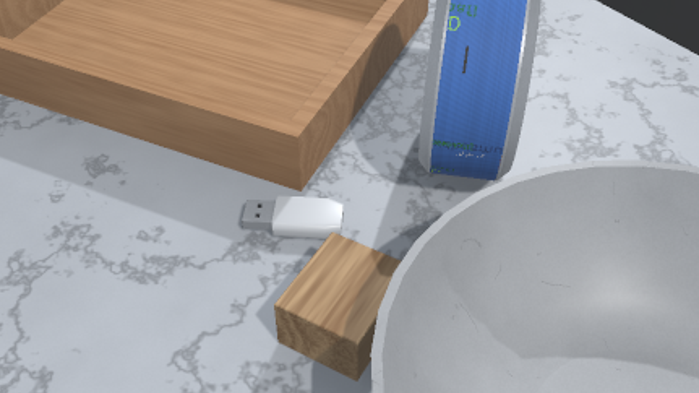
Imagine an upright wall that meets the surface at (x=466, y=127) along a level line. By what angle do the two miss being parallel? 6°
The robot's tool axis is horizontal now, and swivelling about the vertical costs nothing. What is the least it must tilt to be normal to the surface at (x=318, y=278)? 90°
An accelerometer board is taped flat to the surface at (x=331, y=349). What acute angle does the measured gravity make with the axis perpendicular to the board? 90°
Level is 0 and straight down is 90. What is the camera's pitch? 44°
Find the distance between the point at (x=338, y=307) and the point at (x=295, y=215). 6 cm
